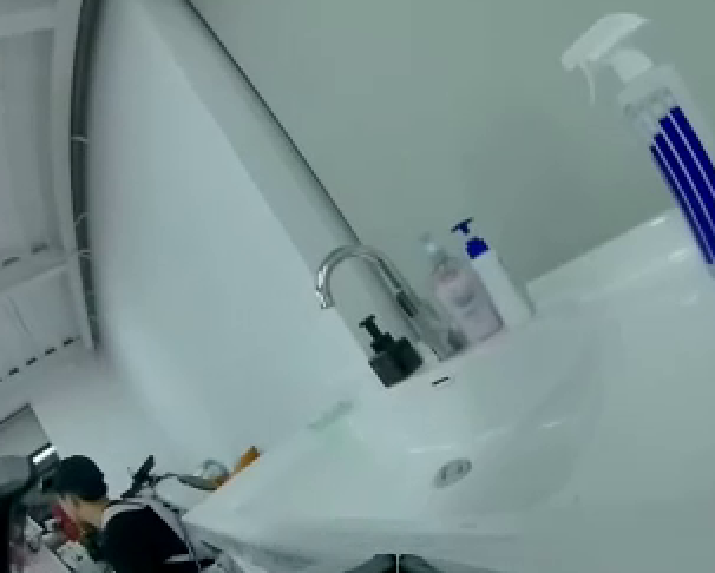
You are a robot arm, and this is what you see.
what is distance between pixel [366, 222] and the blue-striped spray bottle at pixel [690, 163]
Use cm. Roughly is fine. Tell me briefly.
From pixel [366, 222] to the blue-striped spray bottle at pixel [690, 163] it is 76 cm.
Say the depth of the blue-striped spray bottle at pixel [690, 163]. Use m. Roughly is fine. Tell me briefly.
The blue-striped spray bottle at pixel [690, 163] has a depth from the camera of 0.21 m.
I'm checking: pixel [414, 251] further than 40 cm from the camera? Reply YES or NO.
YES
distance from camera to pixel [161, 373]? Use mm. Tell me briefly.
From the viewpoint of this photo, pixel [161, 373] is 2169 mm away.
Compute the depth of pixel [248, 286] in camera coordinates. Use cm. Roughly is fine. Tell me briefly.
Pixel [248, 286] appears at a camera distance of 108 cm.
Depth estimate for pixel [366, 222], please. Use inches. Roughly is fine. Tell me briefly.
From the lens, pixel [366, 222] is about 37 in away.
